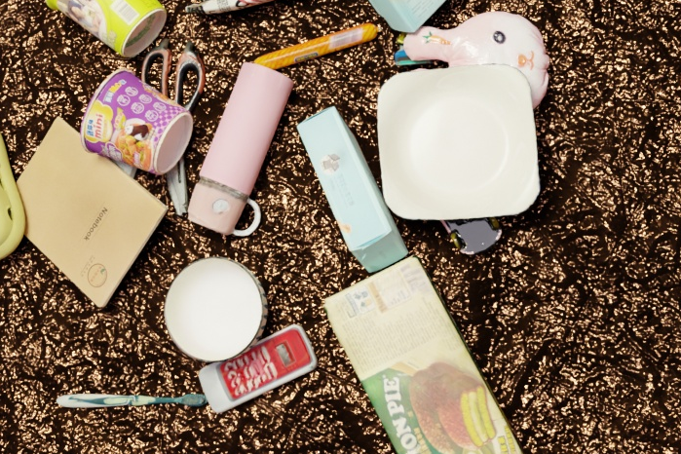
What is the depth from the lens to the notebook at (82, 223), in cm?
110.0
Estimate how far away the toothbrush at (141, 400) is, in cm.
105.3
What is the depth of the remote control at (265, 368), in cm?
101.9
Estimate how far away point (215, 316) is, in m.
0.987
